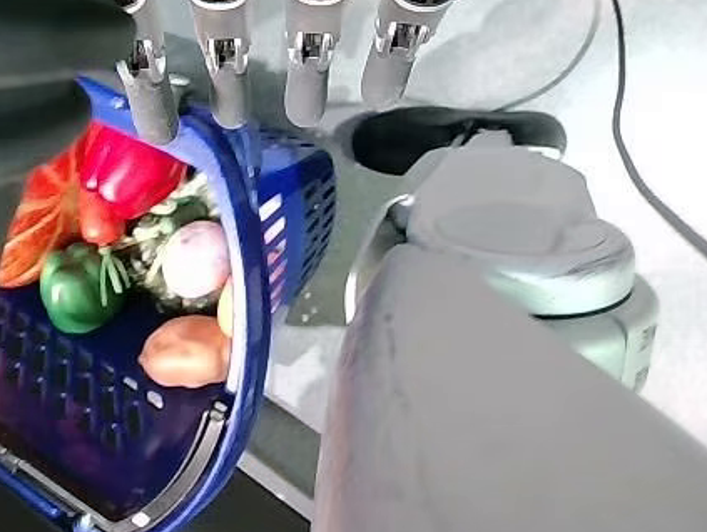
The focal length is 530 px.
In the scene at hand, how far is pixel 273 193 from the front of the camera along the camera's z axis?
0.430 m

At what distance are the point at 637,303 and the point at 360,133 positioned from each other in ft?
1.470

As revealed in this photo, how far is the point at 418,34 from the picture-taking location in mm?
149

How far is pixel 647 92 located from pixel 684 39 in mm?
52

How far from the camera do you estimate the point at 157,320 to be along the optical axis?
52.9cm

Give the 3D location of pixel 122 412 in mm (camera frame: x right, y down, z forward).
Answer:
(-202, 129, 448)

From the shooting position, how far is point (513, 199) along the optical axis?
27.4cm

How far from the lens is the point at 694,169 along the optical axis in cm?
56.8

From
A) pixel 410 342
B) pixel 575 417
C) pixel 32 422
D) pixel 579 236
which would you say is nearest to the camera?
pixel 575 417

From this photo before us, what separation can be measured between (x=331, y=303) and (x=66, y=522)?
1.324 feet

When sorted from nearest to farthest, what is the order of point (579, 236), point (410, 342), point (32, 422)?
point (410, 342), point (579, 236), point (32, 422)

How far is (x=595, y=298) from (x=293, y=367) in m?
0.577

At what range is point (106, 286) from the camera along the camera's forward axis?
0.495 metres

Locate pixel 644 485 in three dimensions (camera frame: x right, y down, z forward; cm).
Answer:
(5.8, 4.5, 12.3)

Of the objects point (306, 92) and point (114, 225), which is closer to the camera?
point (306, 92)

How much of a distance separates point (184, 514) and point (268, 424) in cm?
40.9

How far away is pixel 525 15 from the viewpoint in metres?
0.561

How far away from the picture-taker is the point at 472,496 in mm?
122

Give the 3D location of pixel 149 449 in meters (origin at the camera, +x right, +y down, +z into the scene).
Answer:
(-0.166, 0.150, 0.422)

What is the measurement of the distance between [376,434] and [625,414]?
2.31 inches

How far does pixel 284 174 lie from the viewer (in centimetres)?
44.2

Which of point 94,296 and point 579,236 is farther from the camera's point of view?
point 94,296

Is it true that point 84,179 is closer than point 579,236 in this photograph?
No
